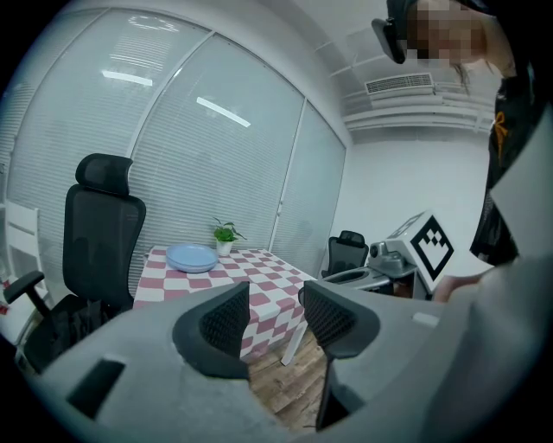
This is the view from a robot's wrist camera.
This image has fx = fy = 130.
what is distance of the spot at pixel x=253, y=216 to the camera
It's roughly 102.7cm from the lens.

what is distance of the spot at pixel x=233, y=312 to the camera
It's roughly 7.0cm from the lens.

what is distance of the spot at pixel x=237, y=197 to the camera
It's roughly 91.1cm from the lens.

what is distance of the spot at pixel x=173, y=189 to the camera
It's roughly 63.7cm from the lens.

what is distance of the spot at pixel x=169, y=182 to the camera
It's roughly 61.8cm from the lens.

